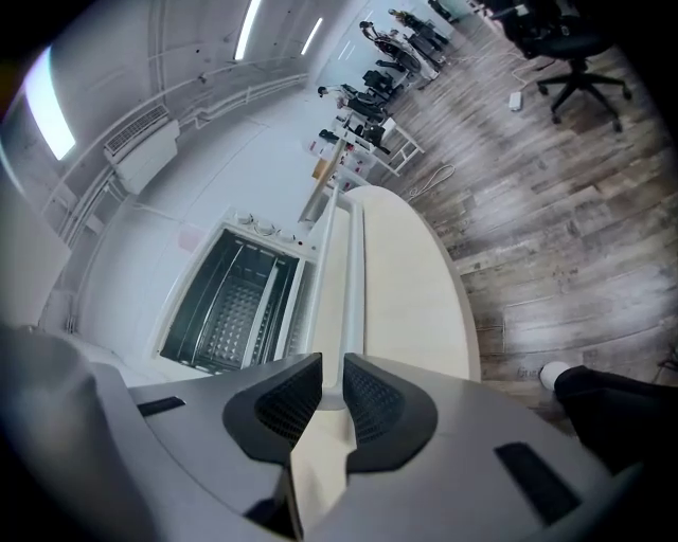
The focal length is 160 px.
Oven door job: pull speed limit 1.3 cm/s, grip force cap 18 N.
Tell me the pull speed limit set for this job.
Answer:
The pull speed limit is 1.3 cm/s.
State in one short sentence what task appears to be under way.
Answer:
The gripper seems to be opening or closing the door of a small oven.
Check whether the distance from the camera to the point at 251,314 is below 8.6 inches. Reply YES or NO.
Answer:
NO
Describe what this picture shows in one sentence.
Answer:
A wide-angle view past a gripper's two dark-padded jaws shows a white toaster oven with its door open beside a pale rounded tabletop, in a room with a wood-look floor, office chairs and people in the background.
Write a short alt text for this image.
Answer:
Fisheye view of a gripper in front of an open toaster oven on a pale table.
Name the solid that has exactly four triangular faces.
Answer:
A tetrahedron
